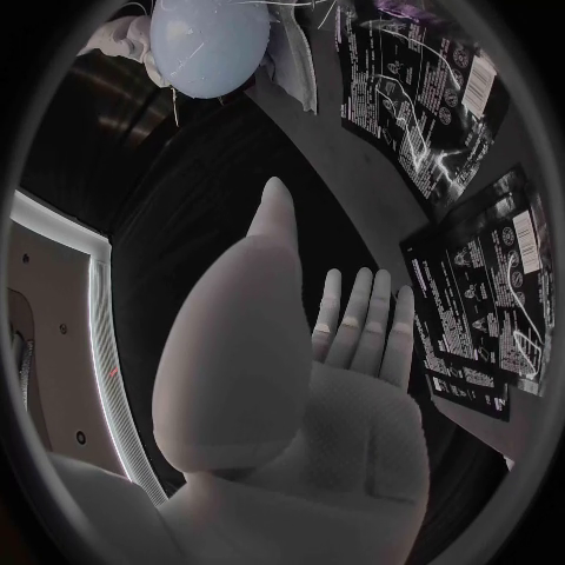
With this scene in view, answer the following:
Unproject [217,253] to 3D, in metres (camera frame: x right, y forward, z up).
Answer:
(-0.325, 0.735, 0.114)

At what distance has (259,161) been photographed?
2.529ft

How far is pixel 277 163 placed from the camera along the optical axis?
0.750 metres

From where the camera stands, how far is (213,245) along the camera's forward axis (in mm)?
748

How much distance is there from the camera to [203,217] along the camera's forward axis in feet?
2.578

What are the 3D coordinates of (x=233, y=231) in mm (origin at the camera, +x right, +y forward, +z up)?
(-243, 738, 201)

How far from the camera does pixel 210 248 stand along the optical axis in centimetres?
75.0

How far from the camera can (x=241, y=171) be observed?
2.565ft

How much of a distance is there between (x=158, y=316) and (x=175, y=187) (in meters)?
0.685

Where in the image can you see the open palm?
(353, 354)

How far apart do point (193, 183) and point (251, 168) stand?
0.398 metres

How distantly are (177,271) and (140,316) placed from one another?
42.7 cm

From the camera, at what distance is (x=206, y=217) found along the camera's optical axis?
2.565 feet

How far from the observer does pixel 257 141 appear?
79.3 centimetres

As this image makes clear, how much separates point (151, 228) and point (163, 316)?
1.748 ft
